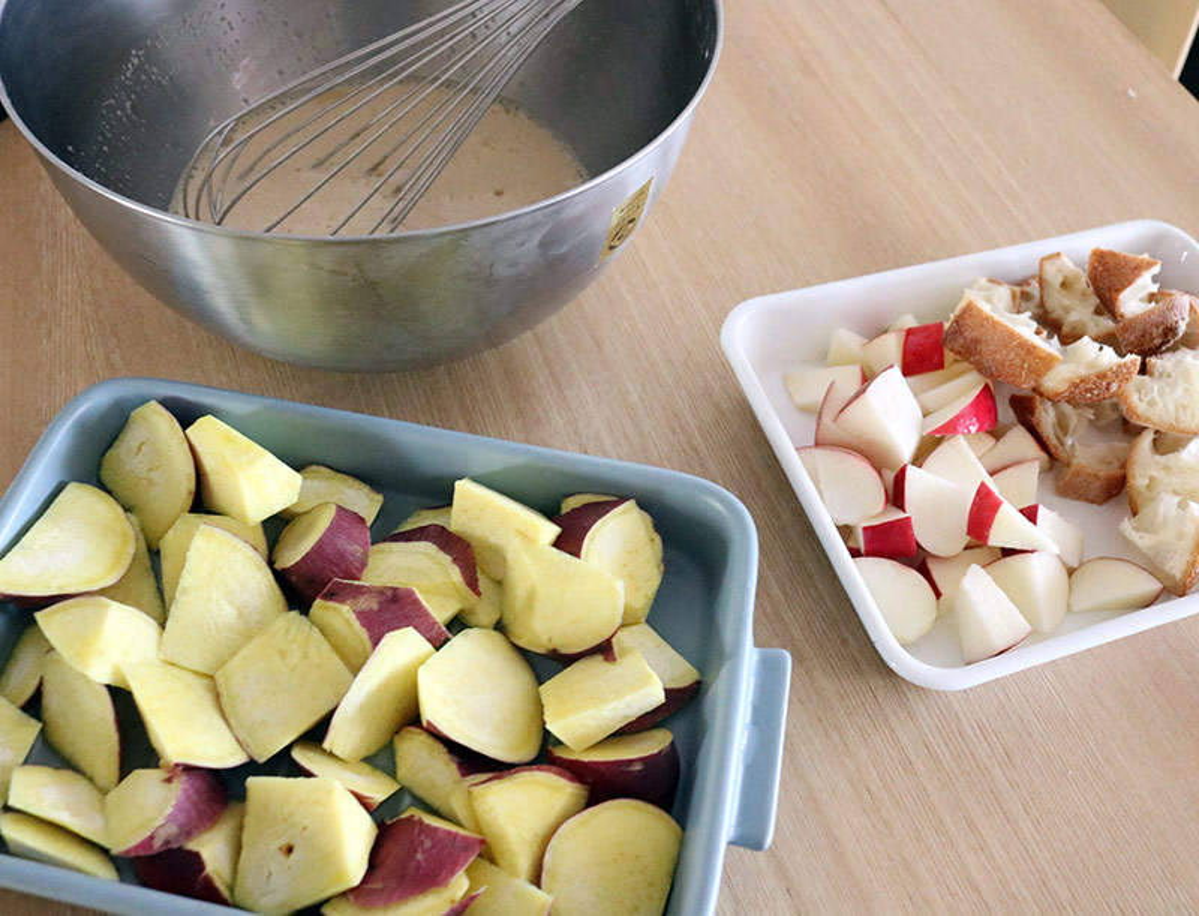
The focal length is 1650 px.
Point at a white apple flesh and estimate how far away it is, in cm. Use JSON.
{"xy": [1112, 585], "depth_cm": 56.8}
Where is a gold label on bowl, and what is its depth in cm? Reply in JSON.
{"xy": [625, 219], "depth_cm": 54.2}
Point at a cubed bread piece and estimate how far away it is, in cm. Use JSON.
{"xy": [1000, 342], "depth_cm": 60.7}
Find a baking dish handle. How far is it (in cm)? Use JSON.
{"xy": [762, 751], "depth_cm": 49.1}
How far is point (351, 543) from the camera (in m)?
0.514
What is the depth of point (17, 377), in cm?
60.4
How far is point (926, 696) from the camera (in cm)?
55.2
